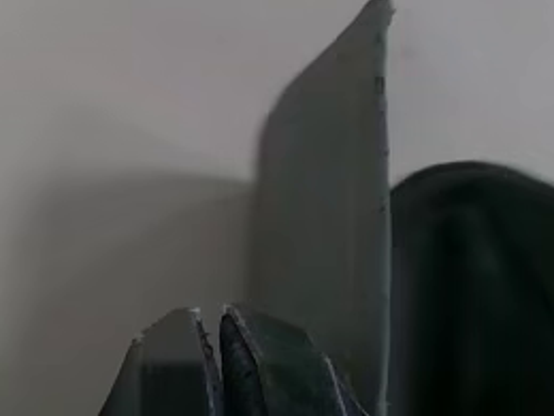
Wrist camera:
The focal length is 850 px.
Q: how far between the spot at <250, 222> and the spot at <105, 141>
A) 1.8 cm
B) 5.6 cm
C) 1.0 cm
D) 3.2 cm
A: D
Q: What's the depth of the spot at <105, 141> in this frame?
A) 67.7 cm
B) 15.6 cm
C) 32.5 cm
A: B
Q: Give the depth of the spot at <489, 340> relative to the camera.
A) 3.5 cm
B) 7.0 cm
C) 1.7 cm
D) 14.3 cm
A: D
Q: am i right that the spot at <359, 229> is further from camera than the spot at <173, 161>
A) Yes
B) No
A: B
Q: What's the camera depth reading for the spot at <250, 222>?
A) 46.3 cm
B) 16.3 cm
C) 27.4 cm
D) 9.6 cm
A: B
